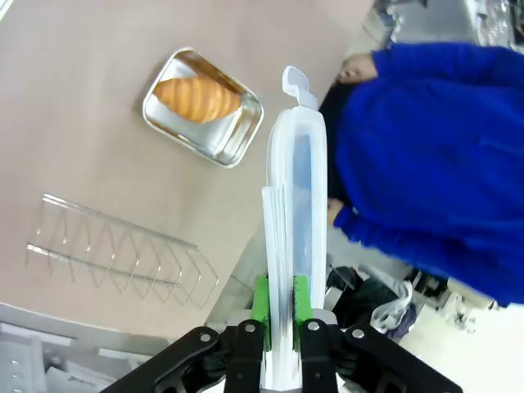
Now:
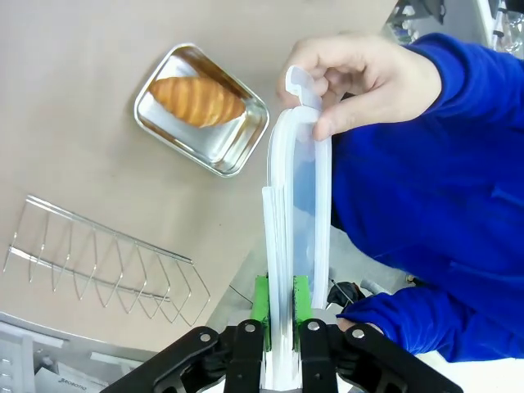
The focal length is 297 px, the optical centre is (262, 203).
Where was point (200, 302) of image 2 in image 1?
[208, 285]
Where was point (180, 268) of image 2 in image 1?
[189, 255]
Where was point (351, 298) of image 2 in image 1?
[349, 282]
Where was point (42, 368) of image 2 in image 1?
[51, 368]
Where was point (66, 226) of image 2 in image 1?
[81, 221]
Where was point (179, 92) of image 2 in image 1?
[181, 93]
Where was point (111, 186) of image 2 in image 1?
[123, 181]
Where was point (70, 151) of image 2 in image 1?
[83, 151]
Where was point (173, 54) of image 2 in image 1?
[174, 58]
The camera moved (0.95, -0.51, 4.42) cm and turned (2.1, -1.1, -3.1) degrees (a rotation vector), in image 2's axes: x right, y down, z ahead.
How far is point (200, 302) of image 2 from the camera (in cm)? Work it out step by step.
Match in image 1: (208, 285)
Lens distortion: small
With the camera's turn undone = (208, 285) rotated by (-2.1, 1.1, 3.1) degrees = (209, 294)
Parallax in x = 209 - 200 = 9 px, too small to triangulate
Depth ≈ 55.6 cm
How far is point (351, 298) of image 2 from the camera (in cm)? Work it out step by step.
Match in image 1: (349, 282)
Lens distortion: too large to triangulate
Depth ≈ 204.9 cm
